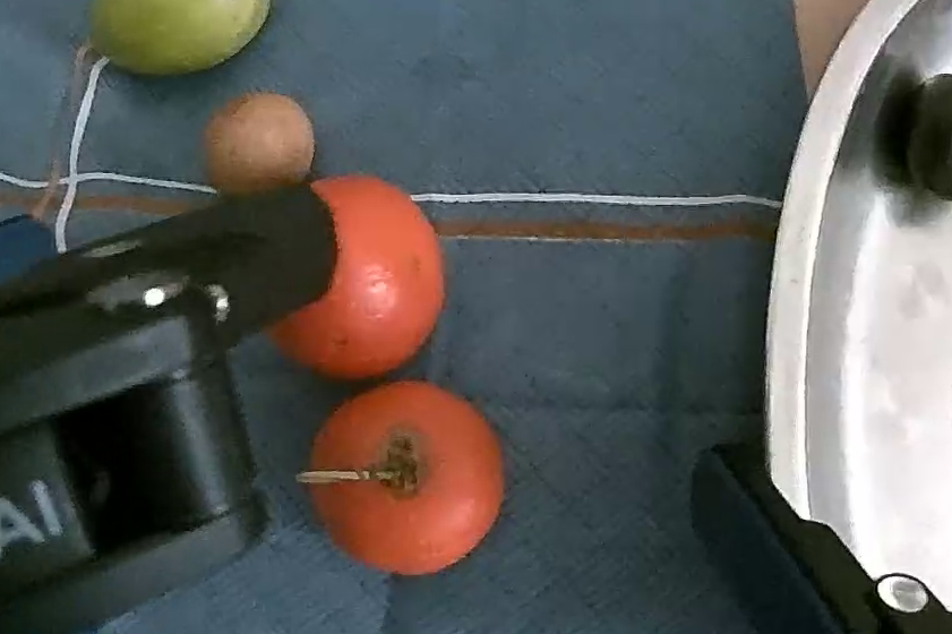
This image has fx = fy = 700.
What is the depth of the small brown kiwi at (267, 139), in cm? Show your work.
Real size ≈ 2.5 cm
Edge pixels: (204, 151), (313, 131)
Apparent size = √((313 − 204)² + (151 − 131)²) = 111 px
Distance = focal length × real size / apparent size = 700 × 2.5 / 111 = 15.8 cm
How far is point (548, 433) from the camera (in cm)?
13.5
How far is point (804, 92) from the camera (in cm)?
14.2
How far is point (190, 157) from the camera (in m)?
0.168
